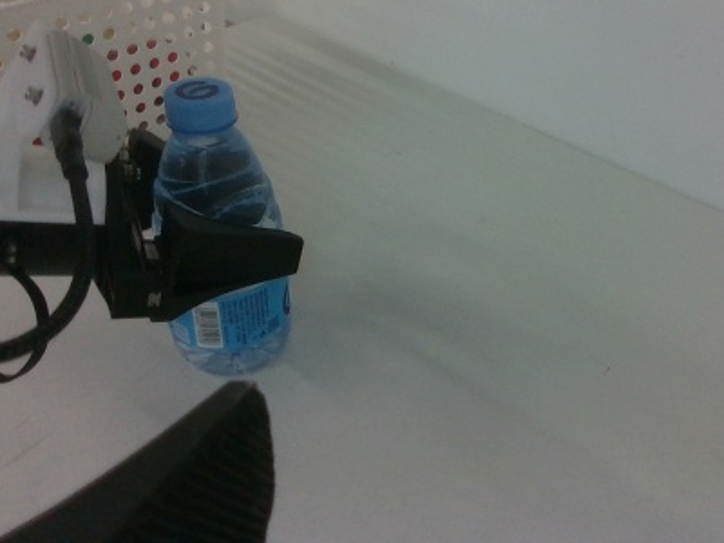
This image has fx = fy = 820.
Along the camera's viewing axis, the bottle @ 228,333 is 0.441 m out.
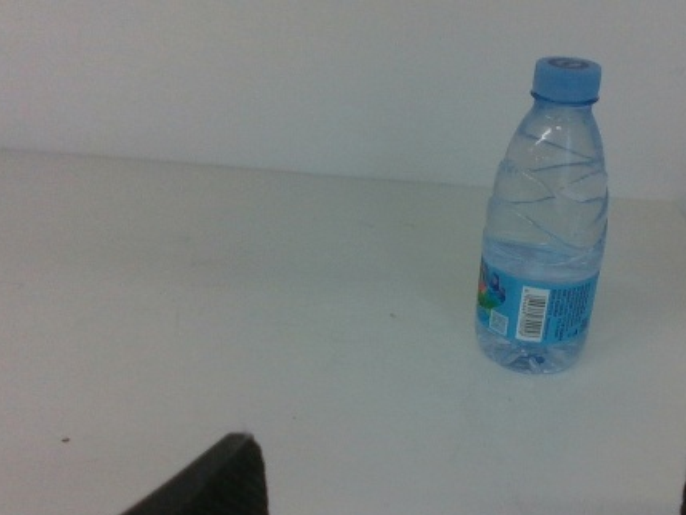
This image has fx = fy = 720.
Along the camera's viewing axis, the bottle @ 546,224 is 0.371 m out.
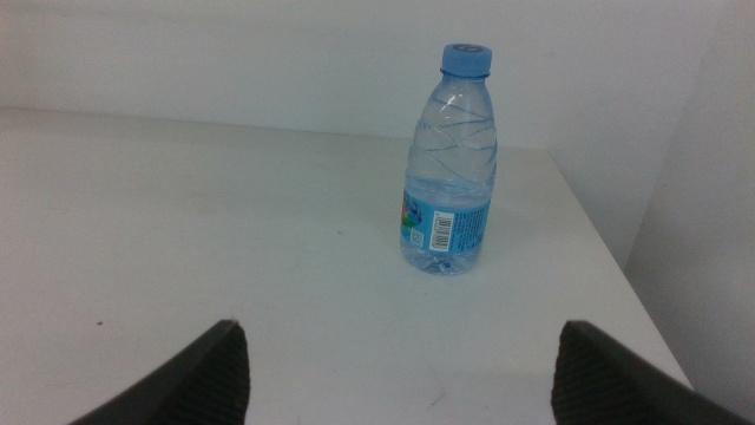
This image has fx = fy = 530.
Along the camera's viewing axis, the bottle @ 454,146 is 0.366 m out.
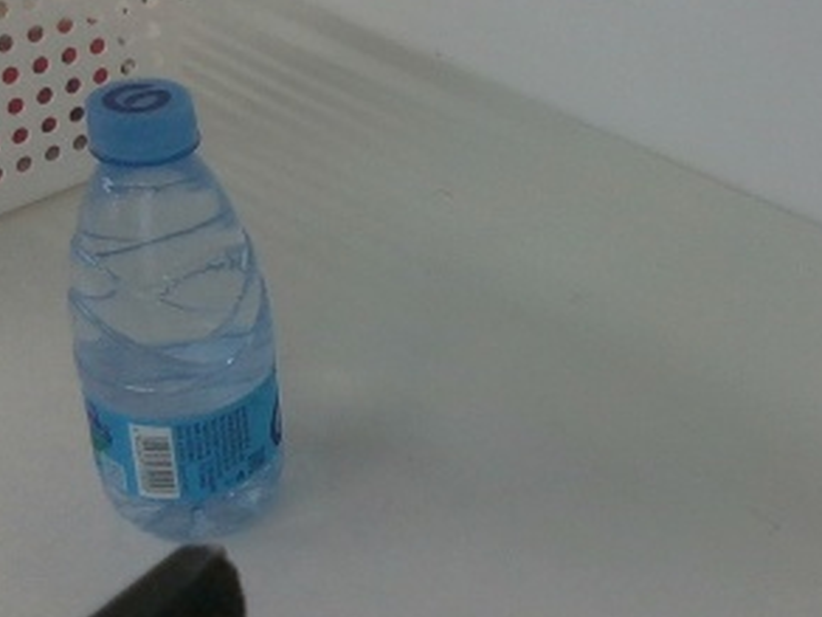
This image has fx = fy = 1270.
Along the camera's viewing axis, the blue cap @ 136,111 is 0.388 m out.
